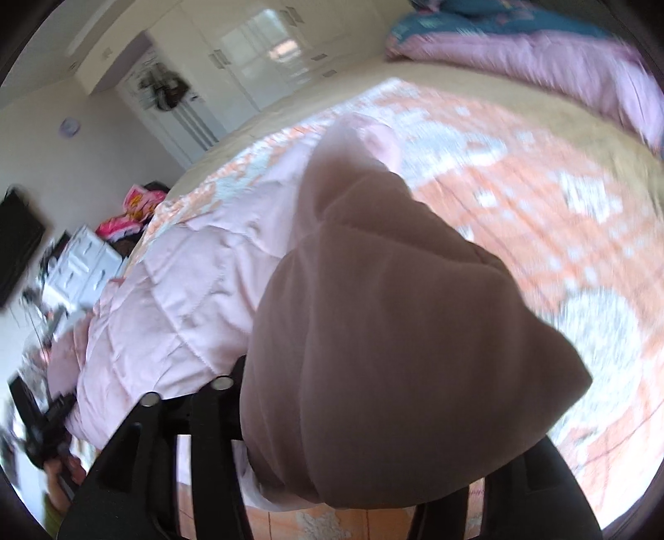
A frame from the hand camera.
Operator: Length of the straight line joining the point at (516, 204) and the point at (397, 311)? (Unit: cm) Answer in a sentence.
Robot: The direct distance between the point at (516, 204) and the point at (397, 311) works out to 19.2 cm.
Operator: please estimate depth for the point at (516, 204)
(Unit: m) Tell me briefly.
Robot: The depth of the point at (516, 204) is 0.172 m.
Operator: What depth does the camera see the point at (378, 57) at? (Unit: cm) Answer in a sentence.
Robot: The estimated depth of the point at (378, 57) from the camera is 115.3 cm.
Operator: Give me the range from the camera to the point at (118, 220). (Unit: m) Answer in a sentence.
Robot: In camera coordinates, the point at (118, 220) has a depth of 1.434 m.
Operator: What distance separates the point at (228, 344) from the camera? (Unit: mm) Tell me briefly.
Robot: The depth of the point at (228, 344) is 114 mm.
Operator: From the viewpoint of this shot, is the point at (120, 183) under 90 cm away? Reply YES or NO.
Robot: NO
